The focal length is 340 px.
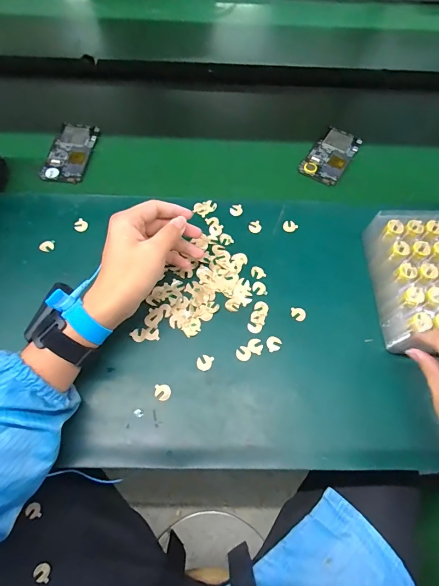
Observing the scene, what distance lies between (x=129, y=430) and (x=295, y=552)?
29.5 centimetres

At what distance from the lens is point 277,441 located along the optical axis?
0.369 metres

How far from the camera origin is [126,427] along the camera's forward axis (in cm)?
37.4

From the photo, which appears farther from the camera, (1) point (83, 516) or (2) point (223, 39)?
(2) point (223, 39)

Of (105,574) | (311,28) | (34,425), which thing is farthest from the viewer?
(311,28)

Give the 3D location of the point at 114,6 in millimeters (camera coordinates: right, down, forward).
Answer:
(-250, -681, 815)

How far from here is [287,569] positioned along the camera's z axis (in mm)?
448

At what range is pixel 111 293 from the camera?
344 mm

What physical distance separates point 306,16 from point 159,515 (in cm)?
143.0

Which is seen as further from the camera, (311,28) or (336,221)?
(311,28)

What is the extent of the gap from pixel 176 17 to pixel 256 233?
2.456 feet

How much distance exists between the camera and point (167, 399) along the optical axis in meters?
0.387

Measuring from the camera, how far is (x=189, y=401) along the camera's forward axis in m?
0.386

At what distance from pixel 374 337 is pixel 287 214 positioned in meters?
0.209

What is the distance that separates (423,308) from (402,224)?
0.111m

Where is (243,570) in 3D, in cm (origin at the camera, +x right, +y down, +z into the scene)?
(3.2, 37.3, 46.1)

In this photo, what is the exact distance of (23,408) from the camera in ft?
1.028

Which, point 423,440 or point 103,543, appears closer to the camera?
point 423,440

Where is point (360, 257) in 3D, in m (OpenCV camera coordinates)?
(0.194, -0.049, 0.471)

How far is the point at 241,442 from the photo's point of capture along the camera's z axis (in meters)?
0.367

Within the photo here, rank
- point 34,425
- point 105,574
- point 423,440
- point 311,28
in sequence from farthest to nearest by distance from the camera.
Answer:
point 311,28
point 105,574
point 423,440
point 34,425

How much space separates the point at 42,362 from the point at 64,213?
0.251 metres

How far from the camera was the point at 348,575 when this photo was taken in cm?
42.9
